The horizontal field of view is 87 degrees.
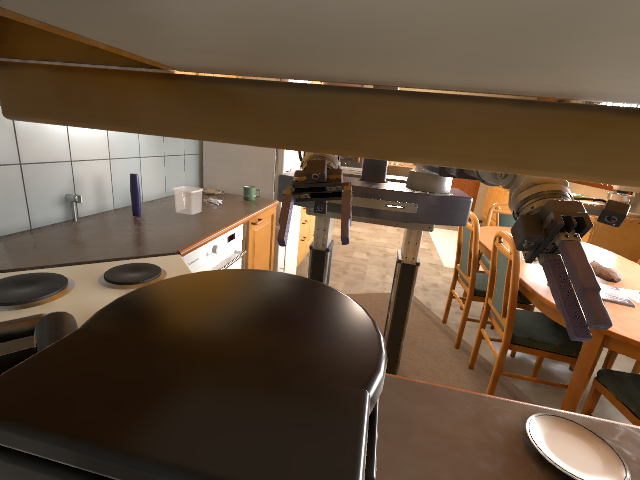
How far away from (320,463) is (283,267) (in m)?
2.550

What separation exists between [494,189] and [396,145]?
6613 millimetres

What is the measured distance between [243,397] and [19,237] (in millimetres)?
1487

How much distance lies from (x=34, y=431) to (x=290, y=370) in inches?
3.89

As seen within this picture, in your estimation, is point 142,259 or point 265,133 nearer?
point 265,133

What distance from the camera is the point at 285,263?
2.691 m

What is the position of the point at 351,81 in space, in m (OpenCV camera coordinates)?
(0.023, -0.117, 0.246)

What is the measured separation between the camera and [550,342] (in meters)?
1.664

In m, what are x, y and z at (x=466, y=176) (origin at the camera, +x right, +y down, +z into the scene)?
(0.293, -0.127, 0.669)

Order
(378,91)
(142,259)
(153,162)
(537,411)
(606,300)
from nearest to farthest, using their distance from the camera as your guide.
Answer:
(378,91)
(537,411)
(142,259)
(606,300)
(153,162)

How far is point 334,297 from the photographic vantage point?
24.3cm

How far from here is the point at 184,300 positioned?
0.219m

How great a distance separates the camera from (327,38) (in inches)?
5.71

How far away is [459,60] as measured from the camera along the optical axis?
15.9 cm

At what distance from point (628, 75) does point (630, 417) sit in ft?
5.738

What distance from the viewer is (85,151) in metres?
1.469

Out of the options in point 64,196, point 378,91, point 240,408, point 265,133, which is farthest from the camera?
point 64,196

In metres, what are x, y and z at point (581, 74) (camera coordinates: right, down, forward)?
(0.127, -0.081, 0.163)

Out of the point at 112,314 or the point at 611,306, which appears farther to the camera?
the point at 611,306

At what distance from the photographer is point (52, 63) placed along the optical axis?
1.012ft

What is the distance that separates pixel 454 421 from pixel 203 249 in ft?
3.967

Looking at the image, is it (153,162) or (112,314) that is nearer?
(112,314)

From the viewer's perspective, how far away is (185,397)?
0.141 meters
